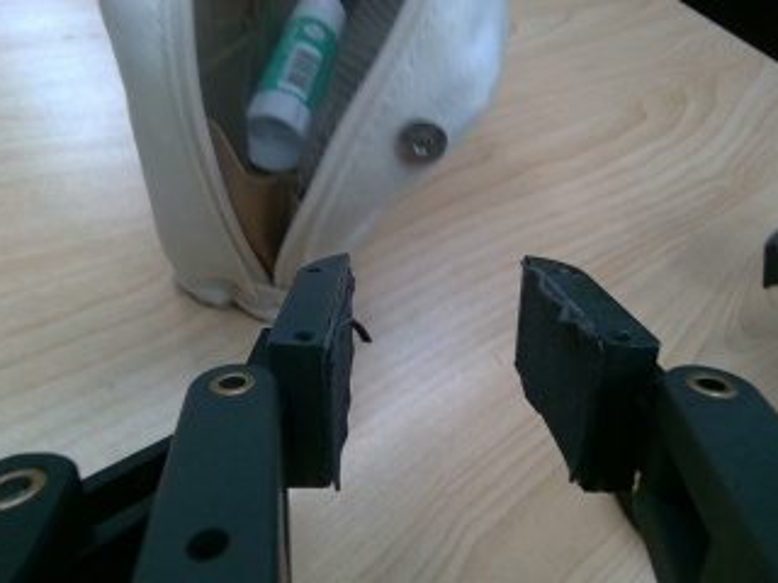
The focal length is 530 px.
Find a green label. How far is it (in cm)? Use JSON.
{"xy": [295, 76], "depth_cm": 19.1}
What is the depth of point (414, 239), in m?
0.20
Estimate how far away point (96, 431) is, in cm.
13.6
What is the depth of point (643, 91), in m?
0.33
